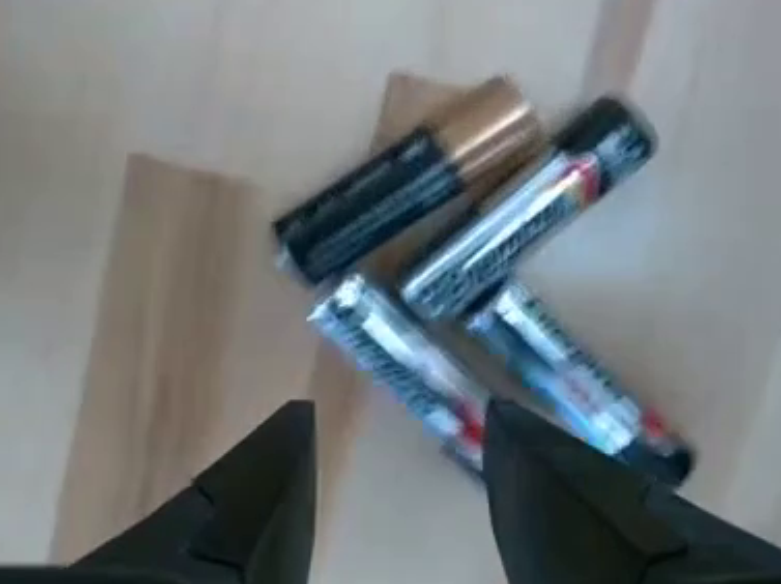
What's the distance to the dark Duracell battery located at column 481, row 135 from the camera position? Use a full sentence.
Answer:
The dark Duracell battery located at column 481, row 135 is at a depth of 11.7 centimeters.
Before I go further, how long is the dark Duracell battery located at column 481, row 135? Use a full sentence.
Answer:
The object referred to as the dark Duracell battery located at column 481, row 135 is roughly 5.1 centimeters long.
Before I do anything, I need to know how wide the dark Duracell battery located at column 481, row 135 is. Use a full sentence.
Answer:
A grasp on the dark Duracell battery located at column 481, row 135 requires a jaw opening of about 1.3 centimeters.
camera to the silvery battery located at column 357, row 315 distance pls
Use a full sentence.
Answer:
The silvery battery located at column 357, row 315 is at a depth of 11.5 centimeters.
